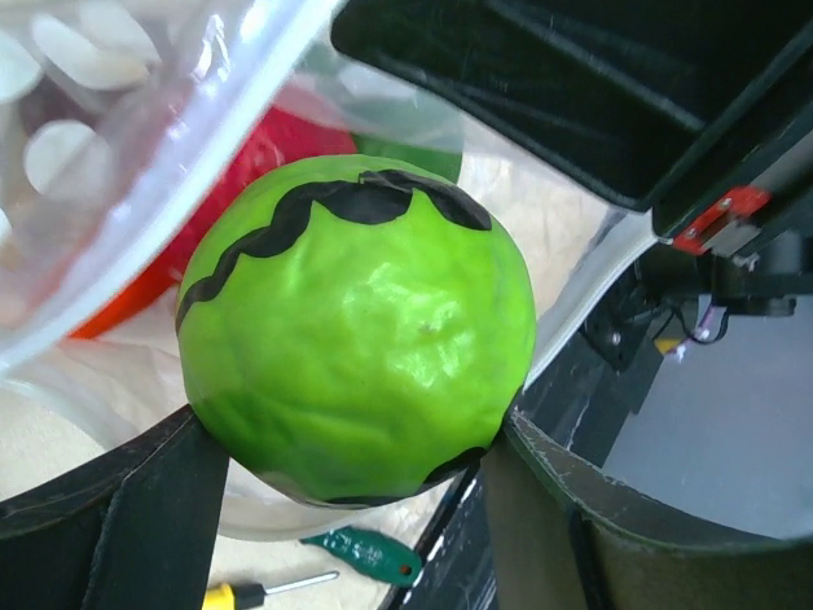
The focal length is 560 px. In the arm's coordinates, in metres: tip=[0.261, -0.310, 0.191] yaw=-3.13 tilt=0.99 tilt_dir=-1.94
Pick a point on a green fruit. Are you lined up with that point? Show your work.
Green fruit: pixel (356, 310)
Where the gripper would land if lowered vertically: (357, 405)
Error right in the picture ≈ -0.024 m
Error up in the picture ≈ 0.023 m
Picture right, in the arm's axes = (cos(yaw), sin(yaw)) = (cos(-3.13), sin(-3.13)) = (-1.000, -0.012)
Picture up, in the arm's axes = (-sin(yaw), cos(yaw)) = (0.012, -1.000)
Move = error right × picture right + error up × picture up = -0.024 × (-1.000, -0.012) + 0.023 × (0.012, -1.000) = (0.024, -0.023) m
Target = tip + move = (0.261, -0.310) + (0.024, -0.023) = (0.285, -0.333) m
Distance to move = √(0.024² + (-0.023)²) = 0.033 m
Lined up (within 0.02 m)? 0.033 ≥ 0.02, so no
